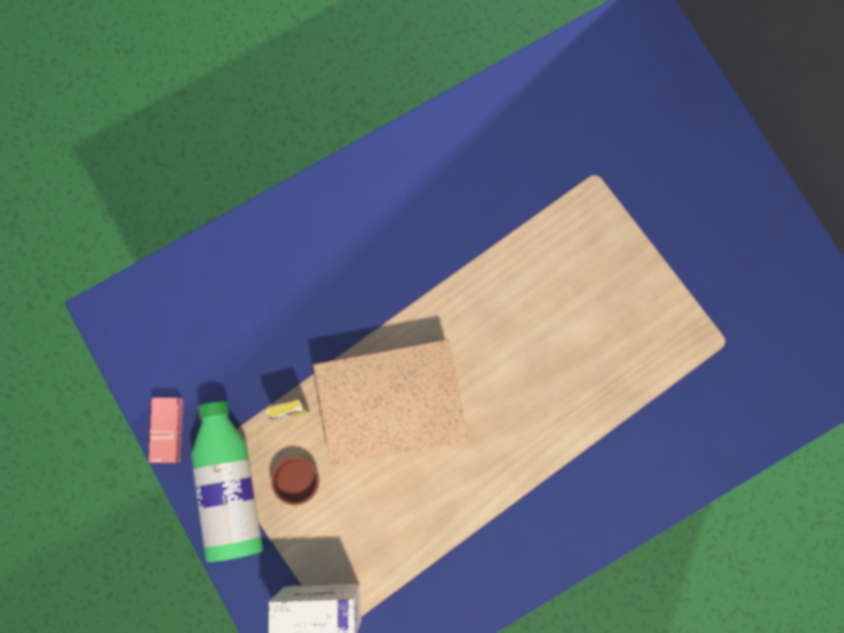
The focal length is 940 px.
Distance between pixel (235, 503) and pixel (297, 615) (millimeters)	132
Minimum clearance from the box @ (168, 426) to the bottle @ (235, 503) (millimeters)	20
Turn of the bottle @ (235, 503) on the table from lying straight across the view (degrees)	80
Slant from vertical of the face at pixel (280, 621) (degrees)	90
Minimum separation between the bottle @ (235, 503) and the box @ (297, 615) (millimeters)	44
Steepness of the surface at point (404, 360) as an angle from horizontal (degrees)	0
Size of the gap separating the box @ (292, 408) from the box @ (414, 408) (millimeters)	17
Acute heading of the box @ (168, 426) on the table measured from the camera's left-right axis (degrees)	90
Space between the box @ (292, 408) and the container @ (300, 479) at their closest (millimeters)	42
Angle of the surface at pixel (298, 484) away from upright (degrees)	90
